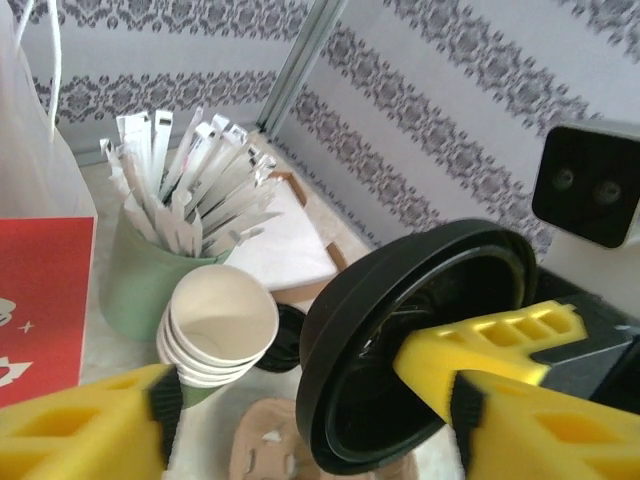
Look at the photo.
fingertip closer (the cup located at <145, 272> or the black lid located at <350, 314>) = the black lid
